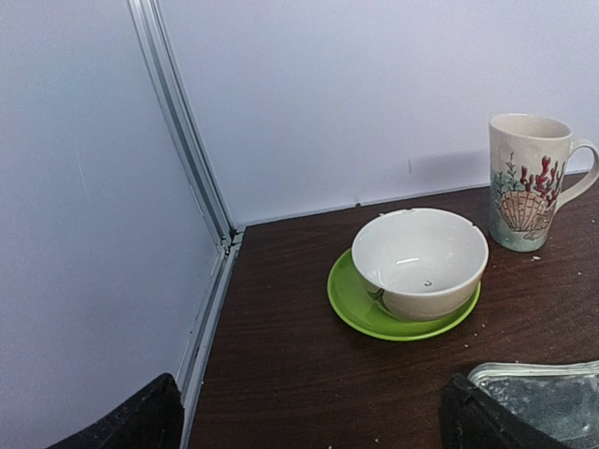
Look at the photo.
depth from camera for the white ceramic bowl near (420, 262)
approx. 0.300 m
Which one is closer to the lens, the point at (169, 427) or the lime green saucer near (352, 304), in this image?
the point at (169, 427)
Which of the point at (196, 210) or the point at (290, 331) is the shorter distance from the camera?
the point at (290, 331)
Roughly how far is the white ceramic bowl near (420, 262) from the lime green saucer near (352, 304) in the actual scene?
approx. 0.081 m
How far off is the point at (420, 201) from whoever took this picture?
approx. 0.453 m
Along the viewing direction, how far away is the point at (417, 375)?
approx. 0.225 m
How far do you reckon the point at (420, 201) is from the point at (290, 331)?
approx. 0.284 m
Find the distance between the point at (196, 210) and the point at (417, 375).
approx. 0.374 m
